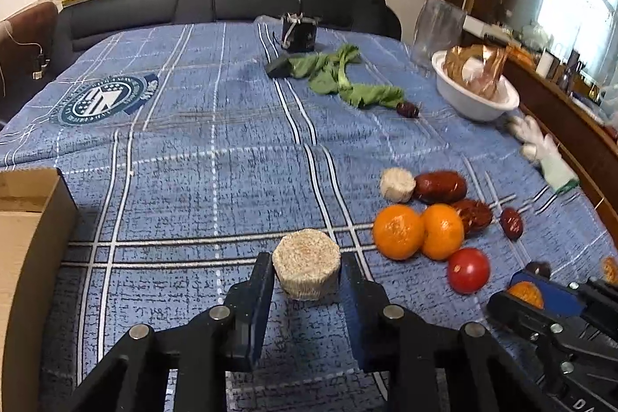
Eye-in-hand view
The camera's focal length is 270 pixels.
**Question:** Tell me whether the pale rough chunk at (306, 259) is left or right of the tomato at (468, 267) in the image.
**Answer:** left

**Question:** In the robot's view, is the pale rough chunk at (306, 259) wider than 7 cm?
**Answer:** No

